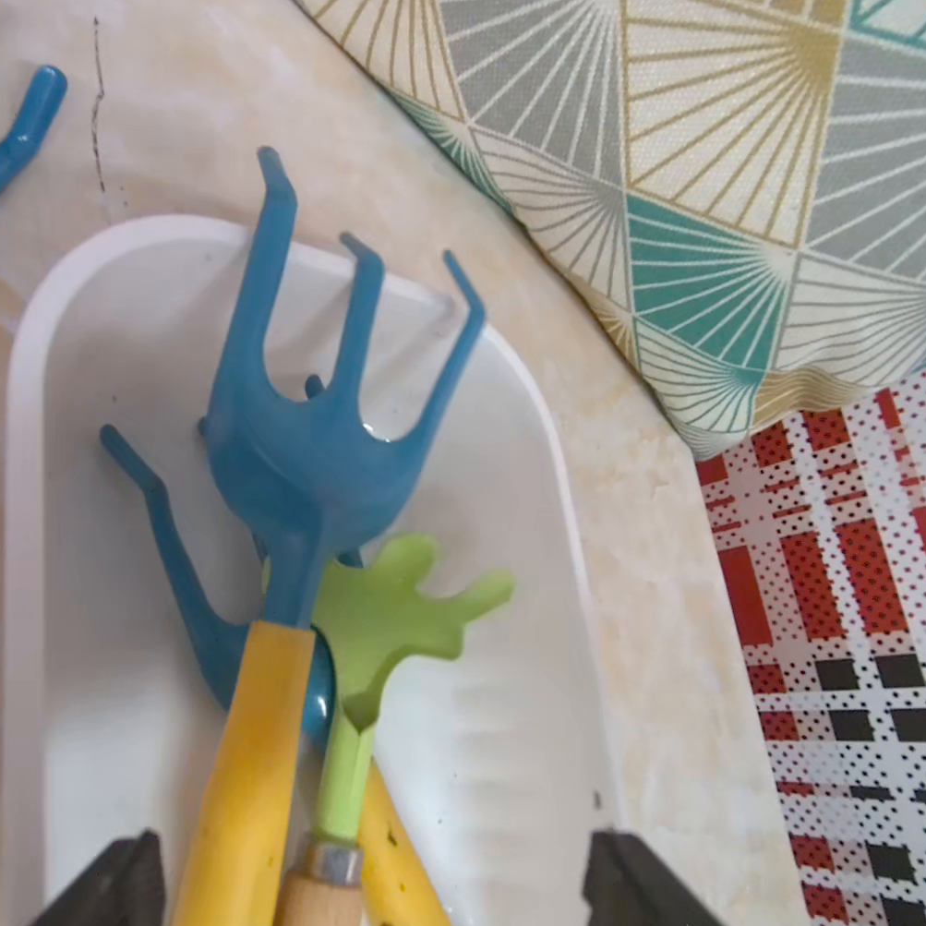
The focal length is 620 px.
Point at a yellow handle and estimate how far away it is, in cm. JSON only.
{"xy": [223, 913], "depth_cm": 14.7}
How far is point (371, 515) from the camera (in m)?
0.171
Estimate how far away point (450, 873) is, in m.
0.223
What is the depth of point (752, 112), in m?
0.229
